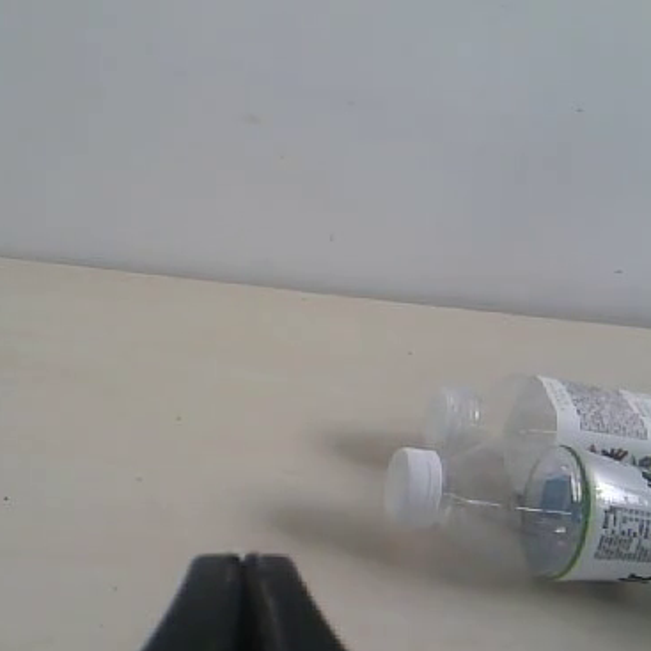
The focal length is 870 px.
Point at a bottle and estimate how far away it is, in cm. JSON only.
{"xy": [589, 515], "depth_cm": 42.5}
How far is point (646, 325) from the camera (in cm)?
75.6
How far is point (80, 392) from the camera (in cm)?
51.1
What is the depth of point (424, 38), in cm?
57.0
